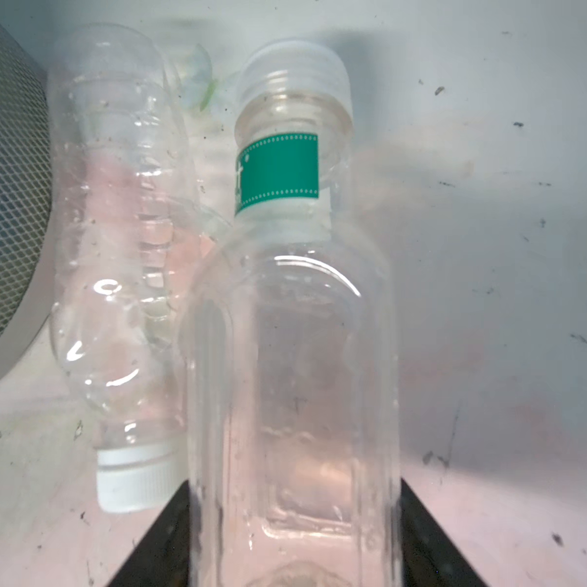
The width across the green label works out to 25 mm.
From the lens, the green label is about 97 mm away.
